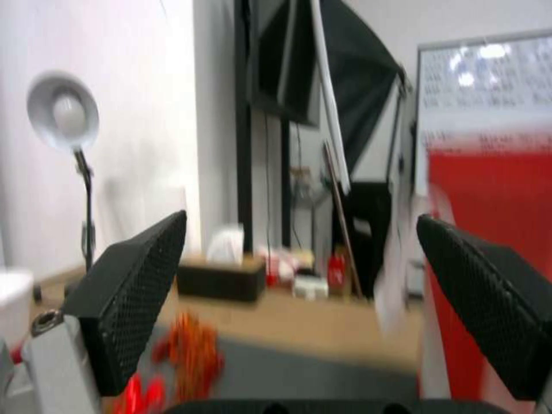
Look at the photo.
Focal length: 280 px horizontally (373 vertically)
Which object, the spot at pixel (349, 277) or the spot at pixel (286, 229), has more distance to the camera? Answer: the spot at pixel (349, 277)
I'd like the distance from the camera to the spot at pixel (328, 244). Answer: about 260 centimeters
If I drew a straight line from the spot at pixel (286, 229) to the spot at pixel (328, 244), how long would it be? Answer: about 120 centimeters
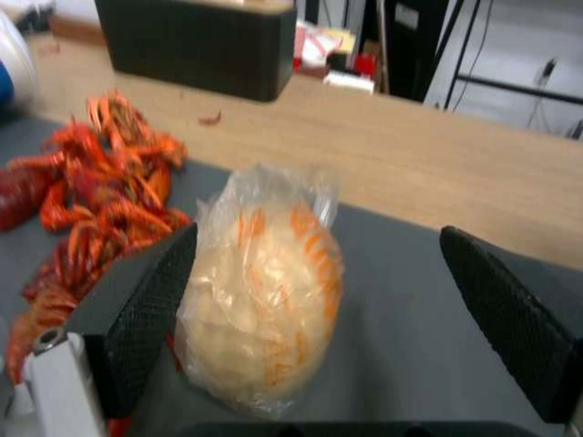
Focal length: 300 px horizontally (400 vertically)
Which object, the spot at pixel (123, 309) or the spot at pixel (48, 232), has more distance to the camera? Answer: the spot at pixel (48, 232)
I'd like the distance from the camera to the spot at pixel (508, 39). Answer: about 201 centimeters
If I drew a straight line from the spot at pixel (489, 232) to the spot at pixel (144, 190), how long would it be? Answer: about 24 centimeters
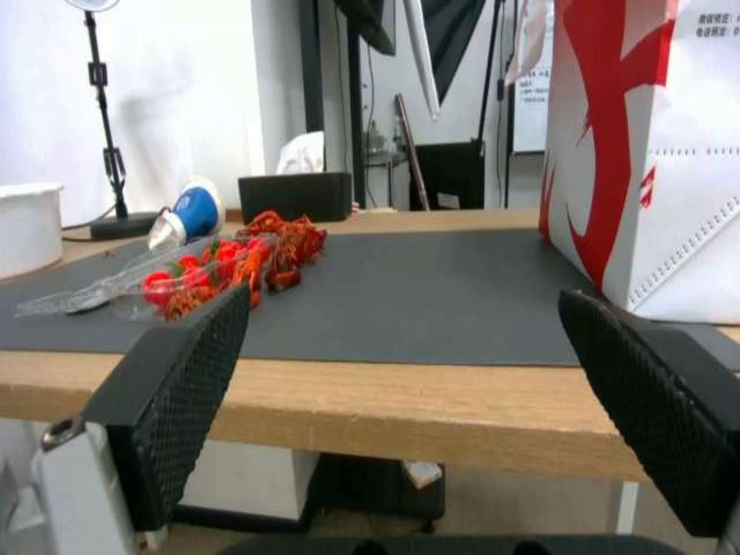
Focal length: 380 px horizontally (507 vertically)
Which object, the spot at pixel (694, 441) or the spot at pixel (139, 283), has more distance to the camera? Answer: the spot at pixel (139, 283)
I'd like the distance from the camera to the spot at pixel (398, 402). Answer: about 22 centimeters
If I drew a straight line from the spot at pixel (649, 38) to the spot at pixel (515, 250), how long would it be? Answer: about 25 centimeters
